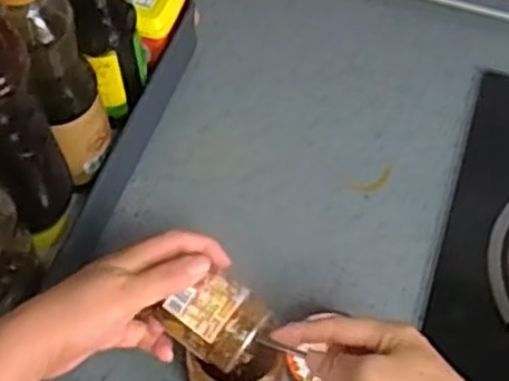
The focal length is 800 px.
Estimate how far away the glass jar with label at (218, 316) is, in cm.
51.8
